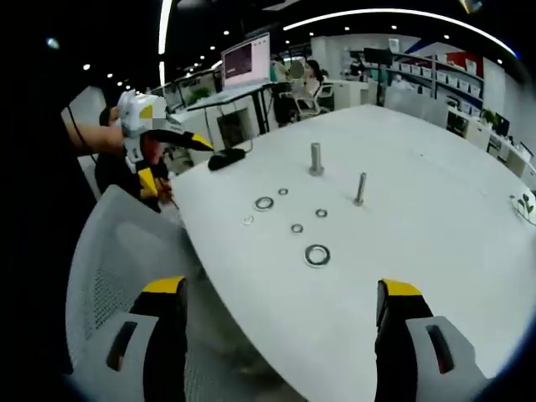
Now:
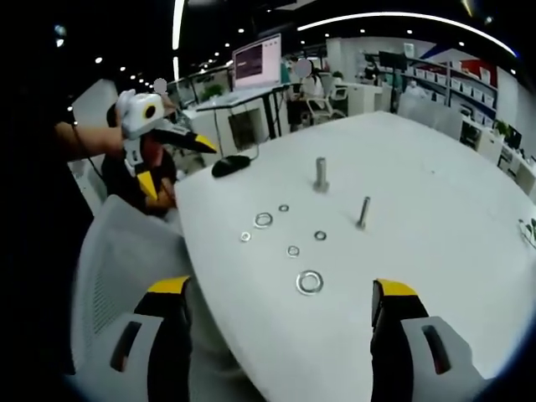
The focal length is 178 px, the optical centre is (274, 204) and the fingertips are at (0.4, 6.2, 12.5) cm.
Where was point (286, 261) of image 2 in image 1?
[290, 238]
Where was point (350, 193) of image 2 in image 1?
[345, 175]
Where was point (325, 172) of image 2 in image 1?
[320, 157]
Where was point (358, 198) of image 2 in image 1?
[354, 176]
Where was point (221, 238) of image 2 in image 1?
[223, 223]
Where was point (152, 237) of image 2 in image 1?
[154, 228]
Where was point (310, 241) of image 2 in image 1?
[312, 218]
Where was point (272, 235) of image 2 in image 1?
[274, 217]
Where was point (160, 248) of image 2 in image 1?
[162, 239]
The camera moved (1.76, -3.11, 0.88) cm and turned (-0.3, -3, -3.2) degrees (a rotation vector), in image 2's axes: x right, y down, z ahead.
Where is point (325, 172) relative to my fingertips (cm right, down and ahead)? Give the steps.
Same point in image 1: (320, 157)
Lens distortion: too large to triangulate
Estimated depth ≈ 32.3 cm
Right of the camera ≈ 9.6 cm
Down from the camera ≈ -6.0 cm
From the fingertips = (right, down, depth) − fingertips = (9.6, -6.0, 32.3) − (0.4, 6.2, 12.5) = (9.2, -12.2, 19.8) cm
Between the fingers? no
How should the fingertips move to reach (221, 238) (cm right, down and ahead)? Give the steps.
Same point in image 1: (223, 223)
Lens distortion: small
Without the rotation = (223, 223) rotated by (0.3, 3, 3.2) degrees = (232, 219)
Disparity in y = 219 − 238 = -19 px
Pixels from centre = 219 − 204 = 15 px
Depth = (focal length × move down − pixels from centre × move ahead) ÷ disparity = (178 × (-3.11) − 15 × 0.88) ÷ (-19) = (-553.58 − 13.2) ÷ (-19) = -566.78 ÷ (-19) = 29.8 cm
Right of the camera ≈ -9.3 cm
Down from the camera ≈ 5.9 cm
From the fingertips = (right, down, depth) − fingertips = (-9.3, 5.9, 29.8) − (0.4, 6.2, 12.5) = (-9.7, -0.3, 17.3) cm
Between the fingers? no
